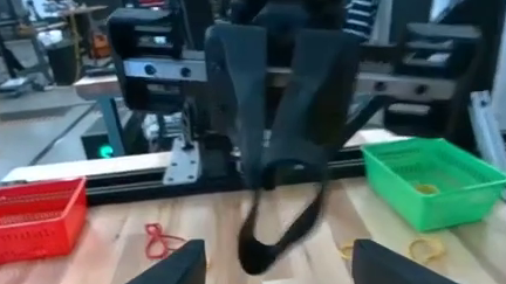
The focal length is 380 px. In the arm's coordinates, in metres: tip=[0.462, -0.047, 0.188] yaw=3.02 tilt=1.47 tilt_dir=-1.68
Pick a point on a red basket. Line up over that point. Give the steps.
Red basket: pixel (21, 229)
Spot straight below the gripper: below the image
Error right in the image ≈ -0.288 m
Error up in the image ≈ 0.279 m
Image right, in the arm's axes = (cos(yaw), sin(yaw)) = (cos(3.02), sin(3.02)) = (-0.993, 0.121)
Image up, in the arm's axes = (-sin(yaw), cos(yaw)) = (-0.121, -0.993)
Move = error right * image right + error up * image up = -0.288 * (-0.993, 0.121) + 0.279 * (-0.121, -0.993) = (0.252, -0.312) m
New position = tip + move = (0.462, -0.047) + (0.252, -0.312) = (0.714, -0.359) m
Length of the move = sqrt(0.252^2 + (-0.312)^2) = 0.401 m
Lined up before moving (within 0.02 m)? 0.401 >= 0.02, so no
